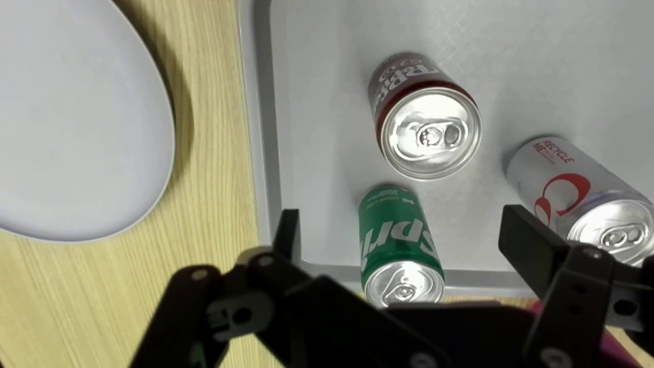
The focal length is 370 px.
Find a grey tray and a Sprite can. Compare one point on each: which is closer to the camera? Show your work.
Grey tray: at (327, 102), depth ≈ 30.1 cm
Sprite can: at (401, 248), depth ≈ 25.0 cm
Compare the depths: 25.0 < 30.1
Closer: Sprite can
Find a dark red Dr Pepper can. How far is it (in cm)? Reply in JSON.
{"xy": [424, 115], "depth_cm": 20.2}
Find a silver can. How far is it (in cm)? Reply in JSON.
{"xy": [577, 188], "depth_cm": 23.5}
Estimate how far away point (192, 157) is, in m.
0.333
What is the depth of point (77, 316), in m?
0.434
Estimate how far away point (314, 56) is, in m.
0.285
